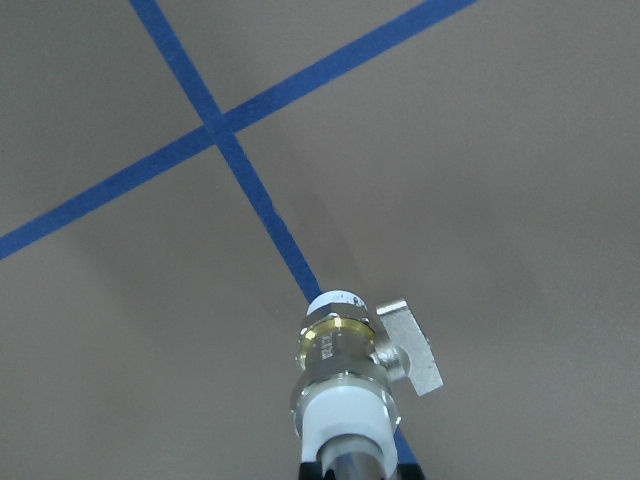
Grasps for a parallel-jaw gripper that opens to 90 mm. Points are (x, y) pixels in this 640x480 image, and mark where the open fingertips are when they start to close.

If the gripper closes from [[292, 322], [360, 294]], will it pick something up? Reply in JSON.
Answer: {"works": false, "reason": "finger_hits_object"}

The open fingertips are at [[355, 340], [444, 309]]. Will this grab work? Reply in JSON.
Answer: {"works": true}

